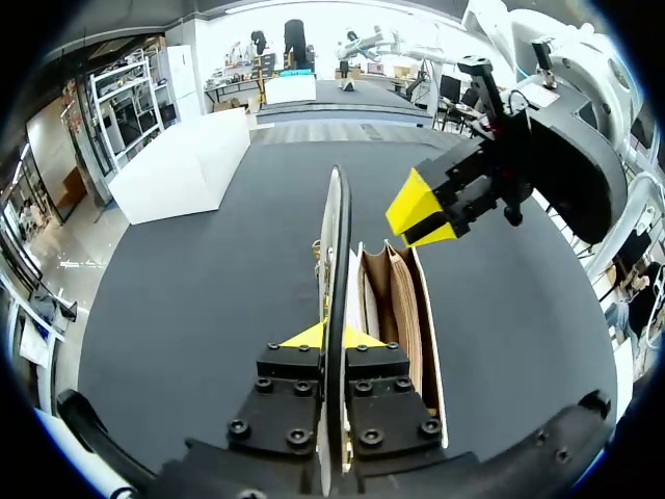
With the point at (457, 154) set to zero depth, the point at (210, 340) sits at 5 in.
The 3D distance between the point at (216, 228) and the point at (298, 133) comes to 21 in.
The Euclidean distance from the point at (457, 154) to the point at (346, 332) measures 5 in.
Of the point at (346, 332) and the point at (216, 228), the one nearer the lens is the point at (346, 332).
The distance of the point at (239, 124) from the point at (210, 340) is about 24 in.
